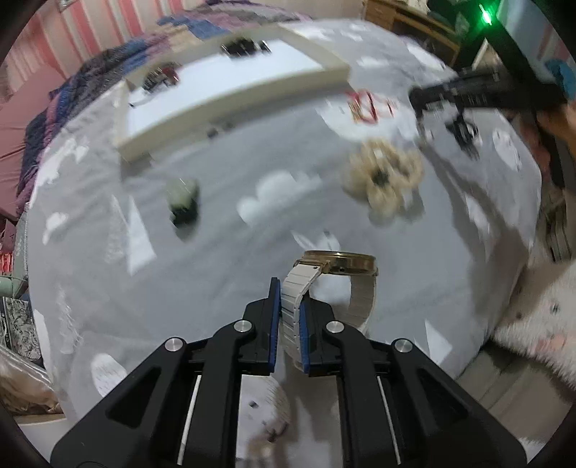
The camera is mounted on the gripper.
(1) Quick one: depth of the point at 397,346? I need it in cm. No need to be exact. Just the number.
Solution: 6
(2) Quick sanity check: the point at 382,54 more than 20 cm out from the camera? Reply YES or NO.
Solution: YES.
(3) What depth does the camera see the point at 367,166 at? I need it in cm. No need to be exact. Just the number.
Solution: 19
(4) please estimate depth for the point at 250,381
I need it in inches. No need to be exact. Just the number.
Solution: 6
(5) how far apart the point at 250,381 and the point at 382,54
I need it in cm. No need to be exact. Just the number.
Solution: 59
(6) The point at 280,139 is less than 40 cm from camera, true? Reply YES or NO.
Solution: YES.
